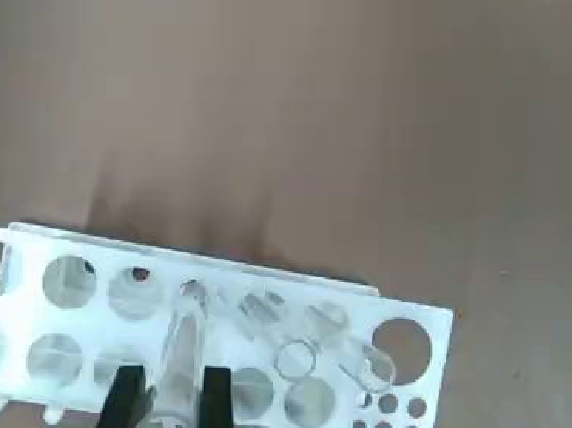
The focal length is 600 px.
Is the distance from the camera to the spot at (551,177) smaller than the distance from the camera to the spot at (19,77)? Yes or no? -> no
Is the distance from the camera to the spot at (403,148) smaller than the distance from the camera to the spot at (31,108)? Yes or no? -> no
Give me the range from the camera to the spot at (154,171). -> 34.7 centimeters
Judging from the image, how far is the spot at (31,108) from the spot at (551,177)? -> 32.5 centimeters
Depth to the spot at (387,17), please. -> 38.1 centimeters
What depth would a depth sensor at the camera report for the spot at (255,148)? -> 36.1 centimeters
